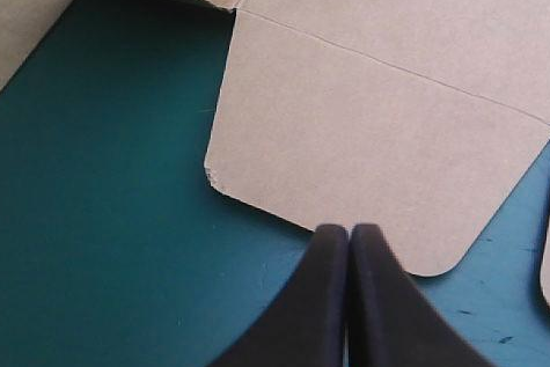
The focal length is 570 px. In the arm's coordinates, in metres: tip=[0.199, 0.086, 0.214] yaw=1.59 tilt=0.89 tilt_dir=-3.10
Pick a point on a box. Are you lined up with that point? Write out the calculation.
Box: at (435, 2)
Where the gripper would land if it went straight down: (349, 354)
Gap right in the image ≈ 0.048 m
Gap up in the image ≈ 0.185 m
Image right, in the arm's axes = (cos(yaw), sin(yaw)) = (cos(1.59), sin(1.59)) = (-0.019, 1.000)
Image up, in the arm's axes = (-sin(yaw), cos(yaw)) = (-1.000, -0.019)
Move = gap right · image right + gap up · image up = 0.048 · (-0.019, 1.000) + 0.185 · (-1.000, -0.019) = (-0.186, 0.044) m
New position = tip + move = (0.199, 0.086) + (-0.186, 0.044) = (0.013, 0.130) m
Length of the move = √((-0.186)² + 0.044²) = 0.191 m
Lined up (within 0.02 m)? 0.191 ≥ 0.02, so no
